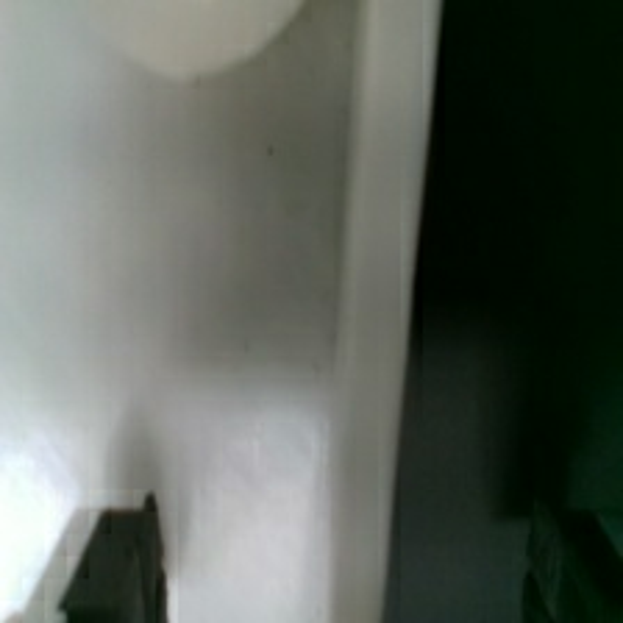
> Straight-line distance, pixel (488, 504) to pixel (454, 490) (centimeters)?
0.8
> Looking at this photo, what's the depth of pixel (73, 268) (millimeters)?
91
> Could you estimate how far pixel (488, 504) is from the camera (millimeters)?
104
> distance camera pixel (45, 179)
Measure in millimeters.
87
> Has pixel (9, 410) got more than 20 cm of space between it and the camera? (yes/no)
no
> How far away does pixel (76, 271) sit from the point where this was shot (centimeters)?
9.1
